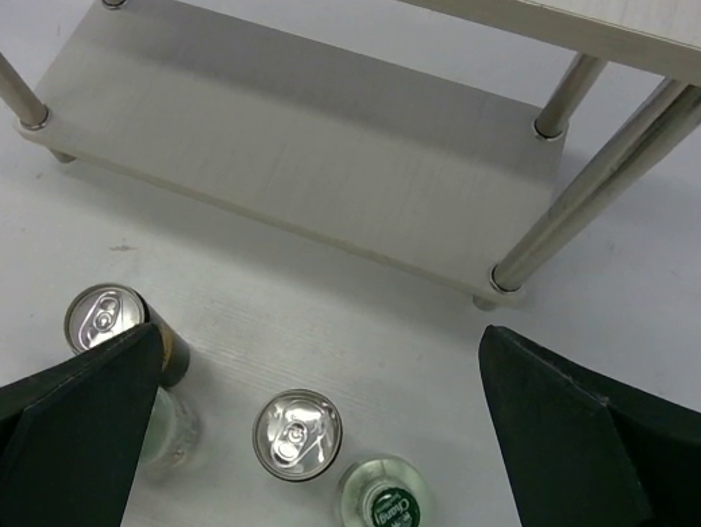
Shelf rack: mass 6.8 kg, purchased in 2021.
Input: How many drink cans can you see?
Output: There are two drink cans.
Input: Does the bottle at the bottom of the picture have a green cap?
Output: Yes, it does
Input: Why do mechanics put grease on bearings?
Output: Grease reduces friction and wear between the moving parts.
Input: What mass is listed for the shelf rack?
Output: The shelf rack's listed mass is 6.8 kg.
Input: what is distance of pixel (345, 307) to the camera
Output: About 50.8 cm
Input: Let me know the depth of the green-capped bottle located at (384, 510).
Output: About 29.6 cm
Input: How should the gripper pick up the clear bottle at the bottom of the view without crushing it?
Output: Grip its sides gently
